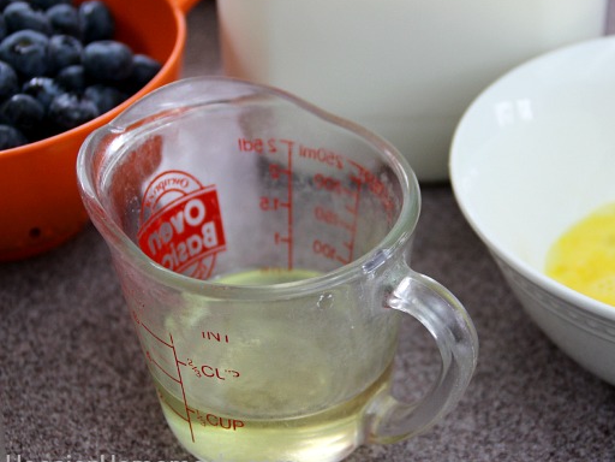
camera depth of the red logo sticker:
18.7 inches
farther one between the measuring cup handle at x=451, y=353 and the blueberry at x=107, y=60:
the blueberry
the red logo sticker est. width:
1.1 inches
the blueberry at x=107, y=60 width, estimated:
0.6 inches
